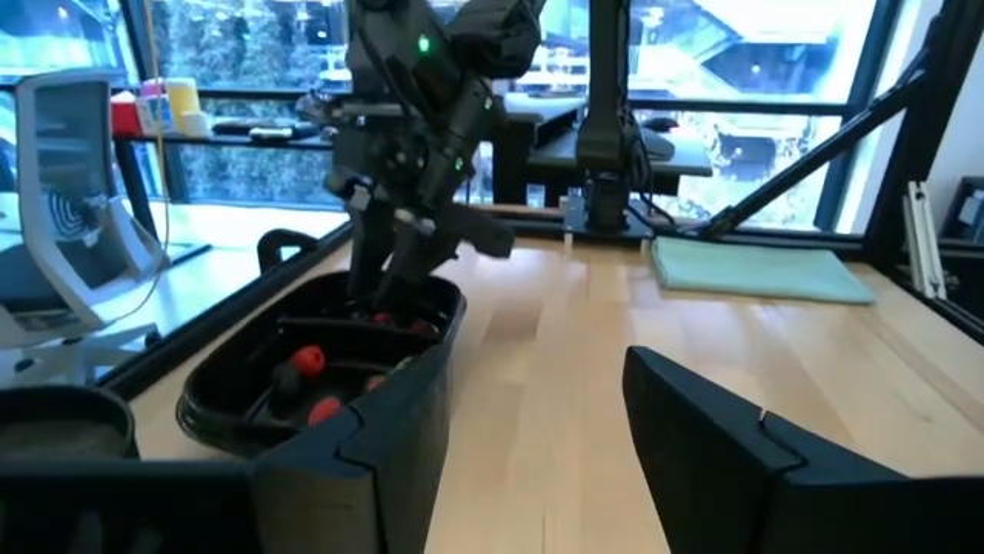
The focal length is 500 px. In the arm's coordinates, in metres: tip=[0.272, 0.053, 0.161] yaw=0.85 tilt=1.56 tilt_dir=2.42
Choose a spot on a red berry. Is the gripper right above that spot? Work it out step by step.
Red berry: pixel (309, 356)
Going straight down, the gripper lands: below the image
Offset right in the image ≈ -0.154 m
Offset up in the image ≈ 0.252 m
Image right, in the arm's axes = (cos(yaw), sin(yaw)) = (cos(0.85), sin(0.85)) = (0.660, 0.751)
Image up, in the arm's axes = (-sin(yaw), cos(yaw)) = (-0.751, 0.660)
Move = offset right · image right + offset up · image up = -0.154 · (0.660, 0.751) + 0.252 · (-0.751, 0.660) = (-0.291, 0.051) m
Goal = tip + move = (0.272, 0.053) + (-0.291, 0.051) = (-0.019, 0.104) m
Length of the move = √((-0.291)² + 0.051²) = 0.295 m
Lined up (within 0.02 m)? 0.295 ≥ 0.02, so no
